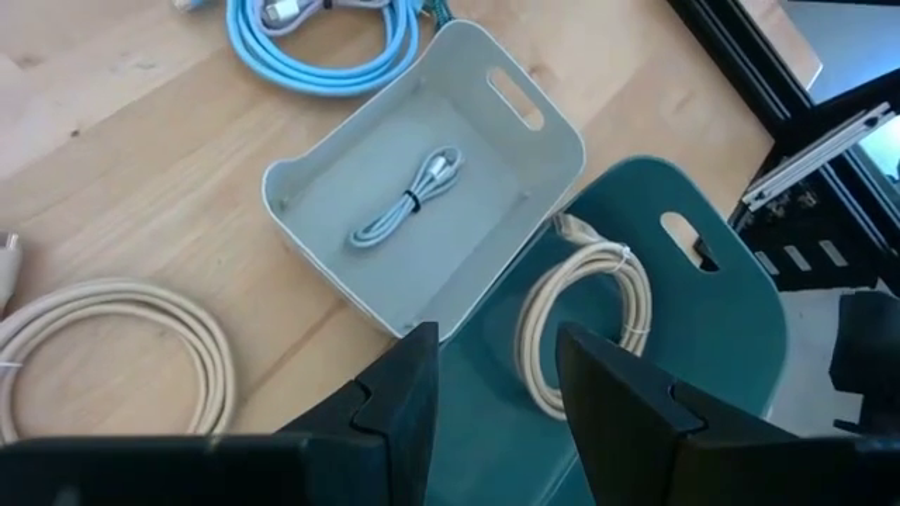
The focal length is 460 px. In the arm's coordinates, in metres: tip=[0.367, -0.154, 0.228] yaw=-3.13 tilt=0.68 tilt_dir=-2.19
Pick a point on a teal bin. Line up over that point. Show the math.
Teal bin: at (731, 302)
Going straight down, the gripper lands at: (324, 340)
Offset right in the image ≈ 0.279 m
Offset up in the image ≈ 0.028 m
Image right, in the arm's axes = (cos(yaw), sin(yaw)) = (cos(-3.13), sin(-3.13)) = (-1.000, -0.012)
Image up, in the arm's axes = (-sin(yaw), cos(yaw)) = (0.012, -1.000)
Move = offset right · image right + offset up · image up = 0.279 · (-1.000, -0.012) + 0.028 · (0.012, -1.000) = (-0.279, -0.031) m
New position = tip + move = (0.367, -0.154) + (-0.279, -0.031) = (0.088, -0.185) m
Length of the move = √((-0.279)² + (-0.031)²) = 0.281 m
Lined up before moving (within 0.02 m)? 0.281 ≥ 0.02, so no
